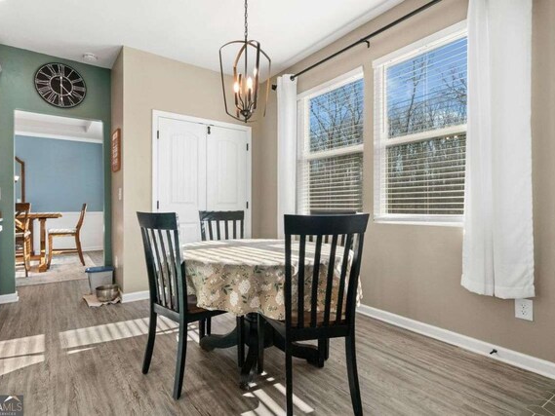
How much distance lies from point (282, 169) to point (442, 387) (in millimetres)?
2634

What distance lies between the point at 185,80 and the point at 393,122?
98.3 inches

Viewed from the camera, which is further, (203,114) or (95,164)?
(95,164)

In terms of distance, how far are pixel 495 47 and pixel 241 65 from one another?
2744mm

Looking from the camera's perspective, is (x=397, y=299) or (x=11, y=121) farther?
(x=11, y=121)

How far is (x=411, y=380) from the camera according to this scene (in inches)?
76.7

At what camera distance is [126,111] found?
3.62 metres

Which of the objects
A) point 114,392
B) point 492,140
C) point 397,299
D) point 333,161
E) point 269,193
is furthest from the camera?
point 269,193

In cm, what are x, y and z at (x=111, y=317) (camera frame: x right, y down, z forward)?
(-152, 100, 307)

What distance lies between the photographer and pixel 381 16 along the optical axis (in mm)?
2997

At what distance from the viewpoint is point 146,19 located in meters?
3.09

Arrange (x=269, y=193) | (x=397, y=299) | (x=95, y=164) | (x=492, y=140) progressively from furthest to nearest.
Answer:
(x=95, y=164)
(x=269, y=193)
(x=397, y=299)
(x=492, y=140)

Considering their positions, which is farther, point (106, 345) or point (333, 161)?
point (333, 161)

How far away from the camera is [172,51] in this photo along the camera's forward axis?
373 centimetres

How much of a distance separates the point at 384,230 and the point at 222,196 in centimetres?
215

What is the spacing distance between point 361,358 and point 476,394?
2.17 feet

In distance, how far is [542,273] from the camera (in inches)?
80.6

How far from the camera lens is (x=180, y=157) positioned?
4.00 meters

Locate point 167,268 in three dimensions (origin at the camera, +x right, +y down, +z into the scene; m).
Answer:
(-0.61, 0.33, 1.86)

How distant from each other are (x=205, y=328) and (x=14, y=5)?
314 cm

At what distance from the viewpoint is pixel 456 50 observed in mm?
2522

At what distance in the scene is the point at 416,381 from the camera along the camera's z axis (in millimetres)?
1938

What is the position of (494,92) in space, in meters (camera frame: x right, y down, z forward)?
(1.36, -0.73, 2.14)
